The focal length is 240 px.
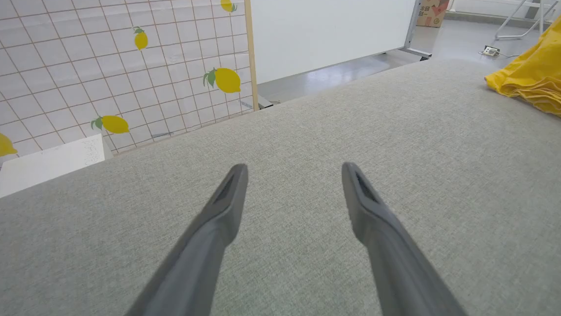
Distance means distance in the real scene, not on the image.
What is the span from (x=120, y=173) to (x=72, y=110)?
0.54 m

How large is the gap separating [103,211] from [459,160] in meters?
0.29

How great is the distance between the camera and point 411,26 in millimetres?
1391

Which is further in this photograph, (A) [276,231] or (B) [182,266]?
(A) [276,231]

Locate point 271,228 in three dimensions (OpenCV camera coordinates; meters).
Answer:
(-0.006, 0.046, 0.157)

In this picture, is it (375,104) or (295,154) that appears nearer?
(295,154)

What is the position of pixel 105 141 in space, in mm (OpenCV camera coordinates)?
(-482, -47, 660)

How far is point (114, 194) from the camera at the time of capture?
188 mm

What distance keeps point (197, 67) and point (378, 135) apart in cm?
61.2

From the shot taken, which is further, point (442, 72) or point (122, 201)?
point (442, 72)

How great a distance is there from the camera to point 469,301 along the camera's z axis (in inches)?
4.73

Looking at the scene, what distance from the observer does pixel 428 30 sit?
2.18 m

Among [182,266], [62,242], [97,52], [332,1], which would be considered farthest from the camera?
[332,1]

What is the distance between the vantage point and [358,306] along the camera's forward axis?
0.12 meters

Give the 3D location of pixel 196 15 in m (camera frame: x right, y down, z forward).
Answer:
(-0.219, -0.370, 0.614)

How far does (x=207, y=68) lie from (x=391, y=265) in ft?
2.46

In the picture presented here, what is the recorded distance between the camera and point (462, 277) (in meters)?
0.13

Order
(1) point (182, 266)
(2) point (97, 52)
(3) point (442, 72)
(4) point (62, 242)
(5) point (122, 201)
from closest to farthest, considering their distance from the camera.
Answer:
(1) point (182, 266), (4) point (62, 242), (5) point (122, 201), (3) point (442, 72), (2) point (97, 52)

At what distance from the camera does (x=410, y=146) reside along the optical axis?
0.735 feet

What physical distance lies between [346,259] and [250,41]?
74.0 centimetres

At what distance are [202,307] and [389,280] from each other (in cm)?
5.0

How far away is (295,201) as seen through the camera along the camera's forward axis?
174mm

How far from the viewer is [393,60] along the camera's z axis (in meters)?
1.43
